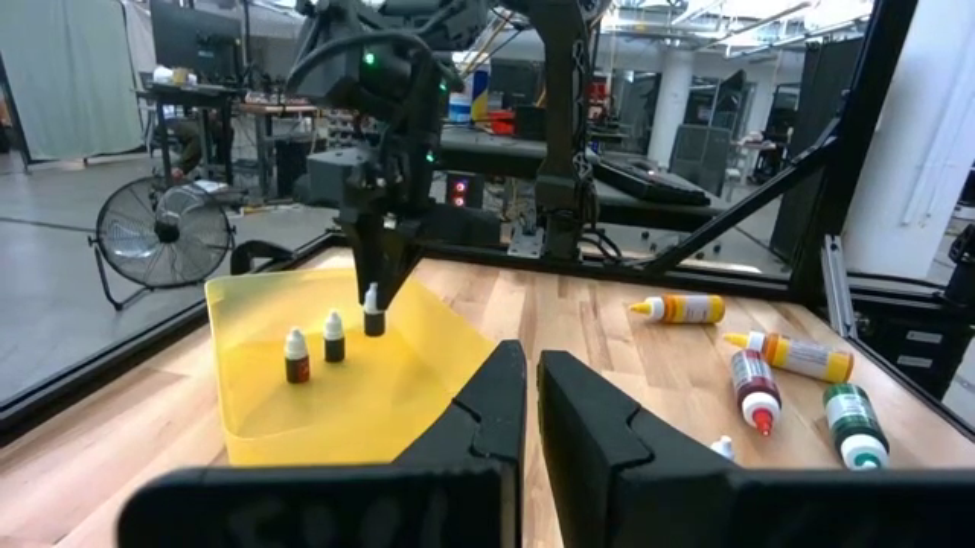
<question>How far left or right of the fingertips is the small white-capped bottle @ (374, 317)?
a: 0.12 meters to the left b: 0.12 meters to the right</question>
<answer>a: 0.12 meters to the left</answer>
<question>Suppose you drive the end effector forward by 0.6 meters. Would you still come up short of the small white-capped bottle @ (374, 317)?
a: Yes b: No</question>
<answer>b: No</answer>
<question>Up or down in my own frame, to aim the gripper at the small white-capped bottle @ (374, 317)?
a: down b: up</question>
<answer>a: down</answer>
